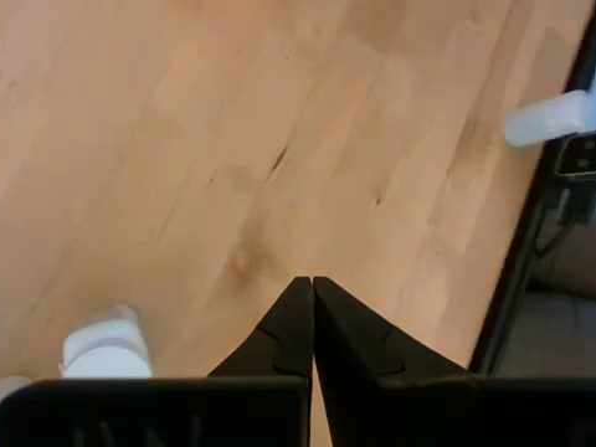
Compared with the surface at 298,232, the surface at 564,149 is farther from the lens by 92 mm.
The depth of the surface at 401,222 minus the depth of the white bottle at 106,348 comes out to 162 mm.
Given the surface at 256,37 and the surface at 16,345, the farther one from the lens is the surface at 256,37.
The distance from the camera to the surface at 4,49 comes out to 231 mm.
